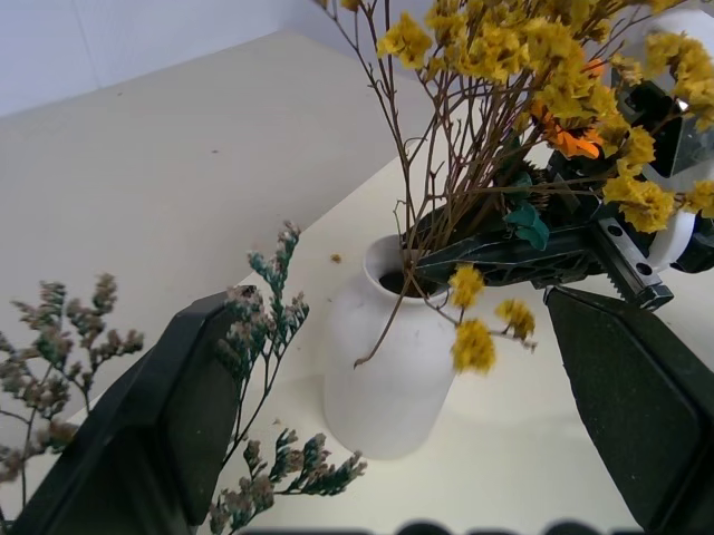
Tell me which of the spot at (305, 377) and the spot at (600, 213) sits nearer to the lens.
The spot at (600, 213) is nearer the lens.
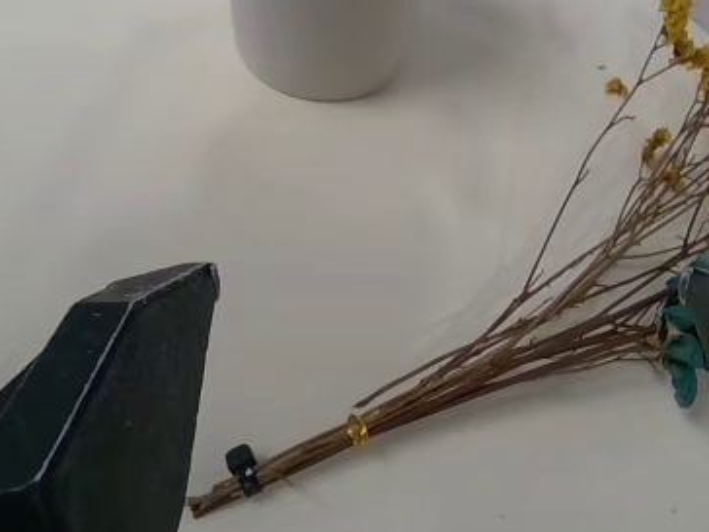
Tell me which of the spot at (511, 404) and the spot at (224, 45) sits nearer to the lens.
The spot at (511, 404) is nearer the lens.
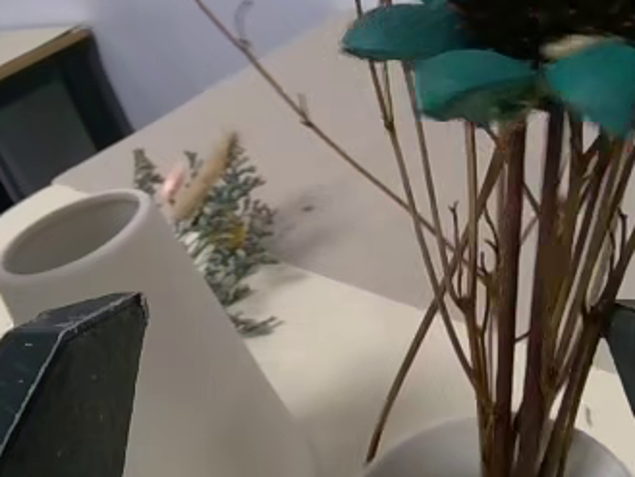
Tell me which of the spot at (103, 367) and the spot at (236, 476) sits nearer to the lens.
The spot at (103, 367) is nearer the lens.
